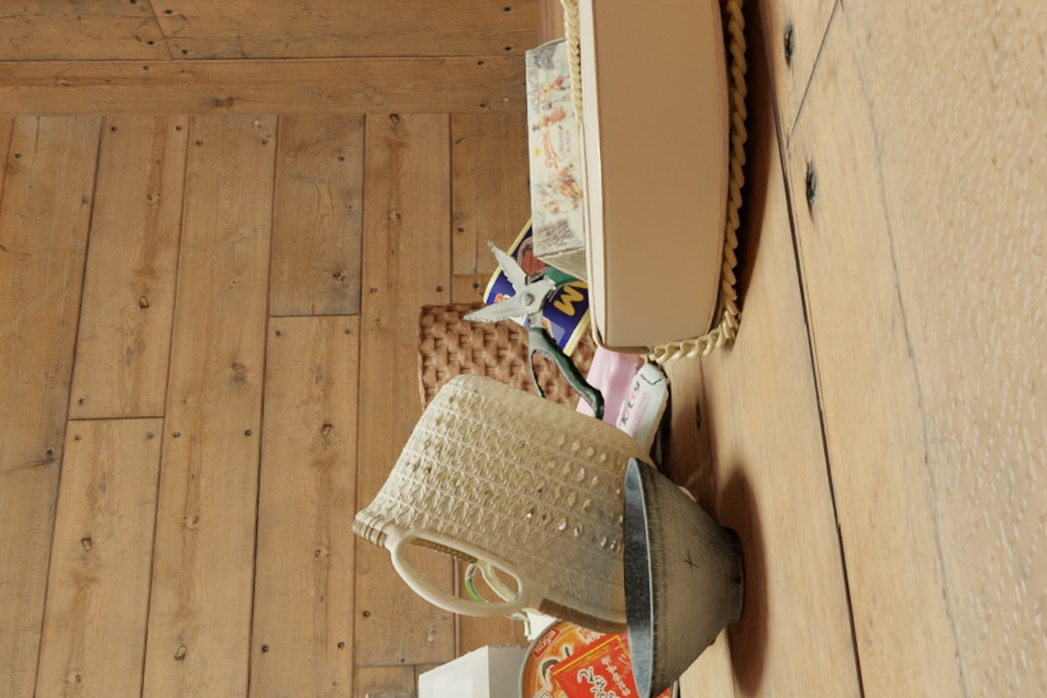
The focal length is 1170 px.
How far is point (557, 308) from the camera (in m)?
1.016
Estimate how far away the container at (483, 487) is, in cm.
80.9
